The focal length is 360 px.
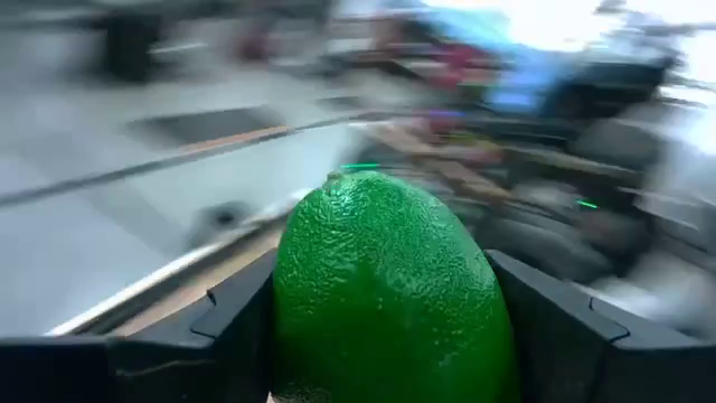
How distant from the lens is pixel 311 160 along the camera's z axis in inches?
127.66

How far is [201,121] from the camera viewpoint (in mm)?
3016

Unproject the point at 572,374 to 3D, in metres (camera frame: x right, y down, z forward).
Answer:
(0.040, 0.032, 0.067)

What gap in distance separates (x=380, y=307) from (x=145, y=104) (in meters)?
3.352

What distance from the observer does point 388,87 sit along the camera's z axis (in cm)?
495.9

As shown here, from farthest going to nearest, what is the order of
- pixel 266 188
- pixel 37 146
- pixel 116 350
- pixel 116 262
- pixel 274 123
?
pixel 274 123 > pixel 266 188 > pixel 37 146 > pixel 116 262 > pixel 116 350

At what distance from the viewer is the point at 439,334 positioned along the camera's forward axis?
3.00 inches

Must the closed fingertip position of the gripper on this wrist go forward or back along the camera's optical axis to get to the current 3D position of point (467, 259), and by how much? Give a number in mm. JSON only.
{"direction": "back", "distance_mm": 22}

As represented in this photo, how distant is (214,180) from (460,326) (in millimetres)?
2489

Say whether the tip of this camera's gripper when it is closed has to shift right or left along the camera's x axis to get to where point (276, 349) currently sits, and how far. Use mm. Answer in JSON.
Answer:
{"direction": "left", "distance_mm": 29}

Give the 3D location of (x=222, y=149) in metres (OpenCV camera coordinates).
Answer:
(-1.051, -0.419, 2.751)

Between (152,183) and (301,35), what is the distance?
3.633m

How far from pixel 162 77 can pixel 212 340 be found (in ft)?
13.348

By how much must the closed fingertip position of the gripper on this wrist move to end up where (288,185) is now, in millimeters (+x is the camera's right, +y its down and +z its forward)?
(-546, -162, 2589)

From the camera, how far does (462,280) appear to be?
8.3cm

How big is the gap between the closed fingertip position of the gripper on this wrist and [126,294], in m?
0.476

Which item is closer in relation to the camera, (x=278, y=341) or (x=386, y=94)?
(x=278, y=341)

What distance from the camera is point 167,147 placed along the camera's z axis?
96.94 inches

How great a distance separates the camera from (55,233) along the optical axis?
1.505 m

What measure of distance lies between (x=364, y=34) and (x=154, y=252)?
4.113m

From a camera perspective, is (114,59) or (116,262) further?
(114,59)

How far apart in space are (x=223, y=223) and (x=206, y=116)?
280.5cm

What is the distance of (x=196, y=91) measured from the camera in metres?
3.506

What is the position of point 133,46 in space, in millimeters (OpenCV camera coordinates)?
(-1798, -1254, 2846)

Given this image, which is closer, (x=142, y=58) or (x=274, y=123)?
(x=142, y=58)

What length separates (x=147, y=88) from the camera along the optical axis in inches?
121.68

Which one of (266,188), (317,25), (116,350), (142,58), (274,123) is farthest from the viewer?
(317,25)
